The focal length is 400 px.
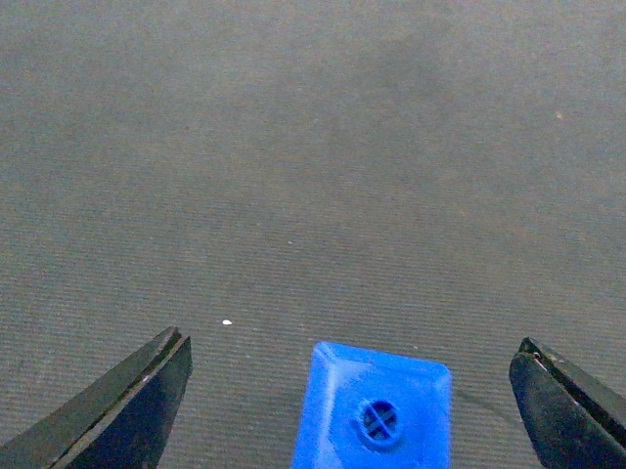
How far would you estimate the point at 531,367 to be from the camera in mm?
94

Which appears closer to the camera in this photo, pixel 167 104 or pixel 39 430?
pixel 39 430

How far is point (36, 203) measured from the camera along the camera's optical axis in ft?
0.785

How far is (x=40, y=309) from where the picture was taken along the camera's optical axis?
202 millimetres

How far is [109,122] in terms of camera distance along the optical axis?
0.283 metres

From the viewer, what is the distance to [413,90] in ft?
1.041

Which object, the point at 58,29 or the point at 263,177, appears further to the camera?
the point at 58,29

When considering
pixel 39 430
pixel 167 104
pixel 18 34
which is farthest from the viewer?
pixel 18 34

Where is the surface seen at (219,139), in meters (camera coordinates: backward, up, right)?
(-0.277, 0.073, -0.071)

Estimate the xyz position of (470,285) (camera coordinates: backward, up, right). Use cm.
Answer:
(-21.7, -2.3, 8.3)

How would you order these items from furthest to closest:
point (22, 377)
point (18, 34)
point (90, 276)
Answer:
point (18, 34), point (90, 276), point (22, 377)

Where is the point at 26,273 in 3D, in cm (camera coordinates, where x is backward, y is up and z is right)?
(-21.3, -1.6, -16.0)

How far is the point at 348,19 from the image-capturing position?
1.245 feet

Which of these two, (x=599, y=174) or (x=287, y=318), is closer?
(x=287, y=318)

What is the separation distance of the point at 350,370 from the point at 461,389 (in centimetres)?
9.4

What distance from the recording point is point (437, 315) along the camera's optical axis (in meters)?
0.207

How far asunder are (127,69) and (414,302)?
0.292 meters

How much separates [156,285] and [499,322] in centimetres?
18.2

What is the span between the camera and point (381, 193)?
9.96 inches

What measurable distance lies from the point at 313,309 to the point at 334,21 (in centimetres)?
30.0

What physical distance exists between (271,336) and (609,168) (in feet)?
0.850

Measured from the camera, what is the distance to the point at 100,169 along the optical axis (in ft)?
0.842

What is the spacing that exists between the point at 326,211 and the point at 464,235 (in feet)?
0.276
